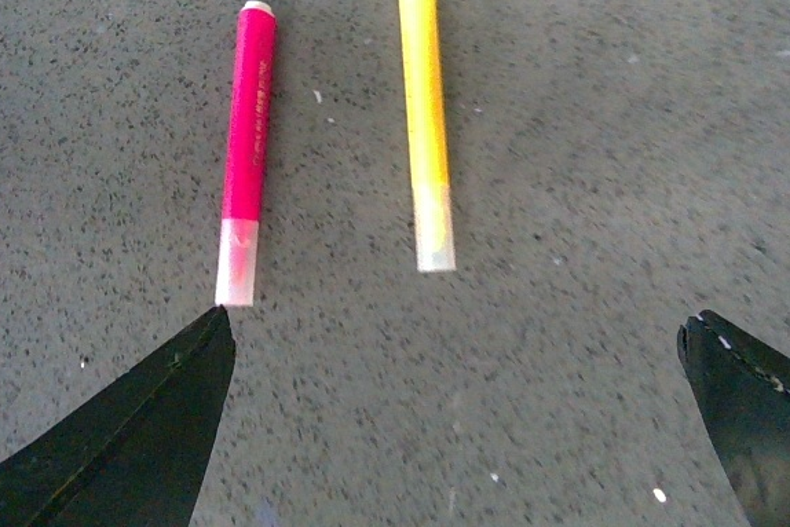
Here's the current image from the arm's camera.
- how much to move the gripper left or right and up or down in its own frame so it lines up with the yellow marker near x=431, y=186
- 0.3 centimeters to the right, 3.5 centimeters down
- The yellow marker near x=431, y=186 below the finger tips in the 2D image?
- no
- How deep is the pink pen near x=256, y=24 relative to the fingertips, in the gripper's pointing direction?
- 16.6 centimeters
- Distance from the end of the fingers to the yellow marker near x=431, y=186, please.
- 12.4 centimeters
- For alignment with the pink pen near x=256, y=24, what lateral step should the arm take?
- 7.1 centimeters to the left
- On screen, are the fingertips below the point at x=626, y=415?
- no
